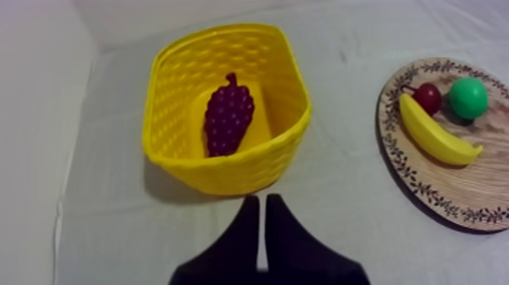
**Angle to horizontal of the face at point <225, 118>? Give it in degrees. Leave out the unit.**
18

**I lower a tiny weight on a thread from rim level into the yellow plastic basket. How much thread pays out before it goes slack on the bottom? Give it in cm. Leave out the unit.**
11.2

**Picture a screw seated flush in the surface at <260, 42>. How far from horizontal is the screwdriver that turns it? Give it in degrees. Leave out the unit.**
10

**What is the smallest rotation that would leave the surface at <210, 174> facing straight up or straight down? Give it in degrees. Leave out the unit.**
85

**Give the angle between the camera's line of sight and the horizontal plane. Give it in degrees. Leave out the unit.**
56

